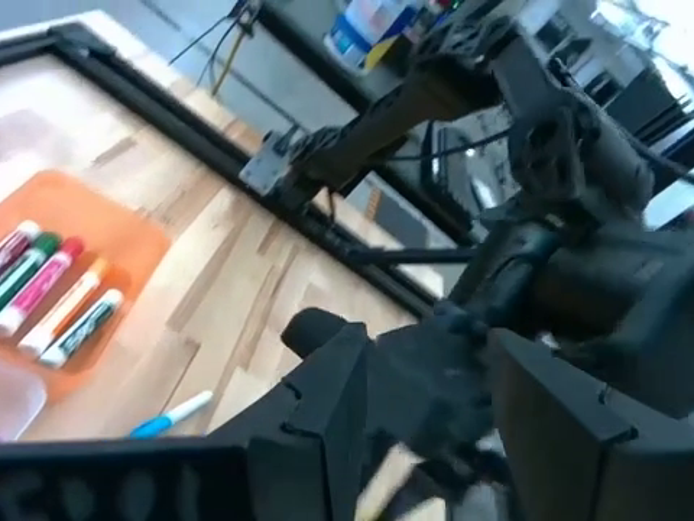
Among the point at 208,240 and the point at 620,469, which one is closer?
the point at 620,469

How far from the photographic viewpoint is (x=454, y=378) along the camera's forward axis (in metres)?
0.204

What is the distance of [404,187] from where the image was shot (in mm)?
1033

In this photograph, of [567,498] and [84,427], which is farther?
[84,427]

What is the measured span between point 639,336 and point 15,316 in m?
0.447

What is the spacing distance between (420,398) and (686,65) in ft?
16.858

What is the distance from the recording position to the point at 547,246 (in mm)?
238

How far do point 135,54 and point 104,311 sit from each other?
0.493 meters

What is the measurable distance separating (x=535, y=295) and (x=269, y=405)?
0.636 ft

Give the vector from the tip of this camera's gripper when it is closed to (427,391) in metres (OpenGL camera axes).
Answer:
(0.013, -0.034, -0.084)

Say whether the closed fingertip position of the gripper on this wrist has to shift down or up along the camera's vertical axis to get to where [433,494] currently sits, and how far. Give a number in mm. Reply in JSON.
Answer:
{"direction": "down", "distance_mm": 101}

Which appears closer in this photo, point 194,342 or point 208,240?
point 194,342

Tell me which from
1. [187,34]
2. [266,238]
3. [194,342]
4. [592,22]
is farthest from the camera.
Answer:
[592,22]

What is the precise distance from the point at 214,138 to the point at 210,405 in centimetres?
43.6

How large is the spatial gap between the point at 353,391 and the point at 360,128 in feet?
1.754

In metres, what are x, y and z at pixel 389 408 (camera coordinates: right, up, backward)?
(0.019, -0.064, -0.201)

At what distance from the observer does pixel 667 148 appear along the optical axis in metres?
0.606

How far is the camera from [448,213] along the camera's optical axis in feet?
3.412

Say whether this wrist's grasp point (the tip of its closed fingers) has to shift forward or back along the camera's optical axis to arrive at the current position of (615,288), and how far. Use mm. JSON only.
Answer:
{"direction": "forward", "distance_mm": 82}

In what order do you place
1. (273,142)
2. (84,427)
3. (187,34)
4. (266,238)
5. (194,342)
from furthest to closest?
(187,34)
(273,142)
(266,238)
(194,342)
(84,427)

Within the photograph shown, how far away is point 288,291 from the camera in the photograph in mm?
653

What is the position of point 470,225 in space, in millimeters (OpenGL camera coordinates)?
(283, 81, -1050)

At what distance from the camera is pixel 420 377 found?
0.647 feet

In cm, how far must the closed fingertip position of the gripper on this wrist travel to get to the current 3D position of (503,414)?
2.2

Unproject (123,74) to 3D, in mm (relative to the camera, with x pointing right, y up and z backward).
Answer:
(-322, 269, -711)

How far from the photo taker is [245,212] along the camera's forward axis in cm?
70.1

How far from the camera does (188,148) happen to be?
2.318 feet
